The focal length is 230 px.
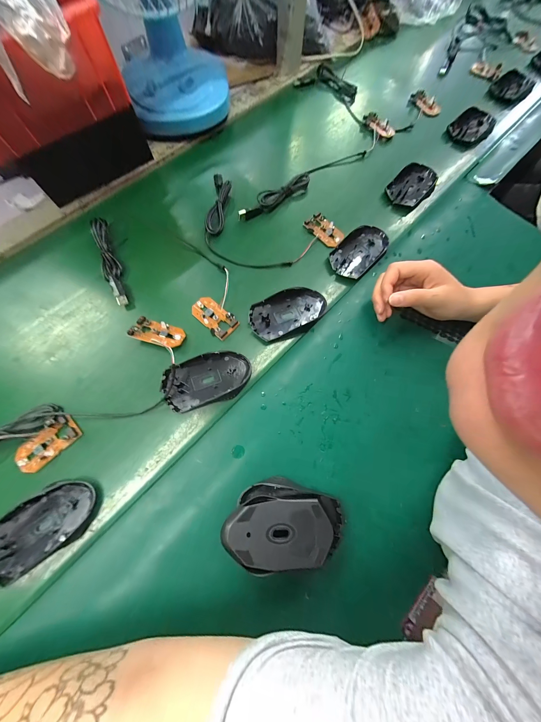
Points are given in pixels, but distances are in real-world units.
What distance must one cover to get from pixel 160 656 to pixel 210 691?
49 mm

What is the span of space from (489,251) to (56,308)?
68.4cm

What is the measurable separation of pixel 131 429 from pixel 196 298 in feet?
0.662

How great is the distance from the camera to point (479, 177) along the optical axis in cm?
43.4

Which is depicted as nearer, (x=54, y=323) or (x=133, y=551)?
(x=133, y=551)

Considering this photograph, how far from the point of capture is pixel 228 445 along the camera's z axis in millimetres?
282

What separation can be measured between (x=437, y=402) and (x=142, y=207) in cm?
54.3

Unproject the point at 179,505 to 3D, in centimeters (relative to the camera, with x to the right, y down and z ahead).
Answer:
(-10.2, 16.3, 26.4)

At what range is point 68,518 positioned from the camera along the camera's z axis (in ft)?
0.833

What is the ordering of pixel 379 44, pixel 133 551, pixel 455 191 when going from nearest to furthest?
pixel 133 551, pixel 455 191, pixel 379 44

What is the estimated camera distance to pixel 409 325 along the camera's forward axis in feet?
1.126

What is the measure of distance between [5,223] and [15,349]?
220 mm

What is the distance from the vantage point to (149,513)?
10.39 inches

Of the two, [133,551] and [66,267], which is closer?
[133,551]

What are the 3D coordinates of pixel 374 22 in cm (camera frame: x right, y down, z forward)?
(24.5, -79.7, 55.0)

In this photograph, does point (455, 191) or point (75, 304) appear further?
point (455, 191)

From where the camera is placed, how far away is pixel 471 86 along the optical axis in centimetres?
50.4

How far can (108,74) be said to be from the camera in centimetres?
29.1

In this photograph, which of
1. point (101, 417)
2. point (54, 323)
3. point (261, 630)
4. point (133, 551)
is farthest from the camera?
point (54, 323)

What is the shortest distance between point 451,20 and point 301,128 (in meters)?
0.532

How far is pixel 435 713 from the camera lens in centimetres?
11.2

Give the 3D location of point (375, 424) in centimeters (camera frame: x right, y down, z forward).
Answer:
(13.5, 8.2, 30.1)

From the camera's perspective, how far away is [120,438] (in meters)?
0.293
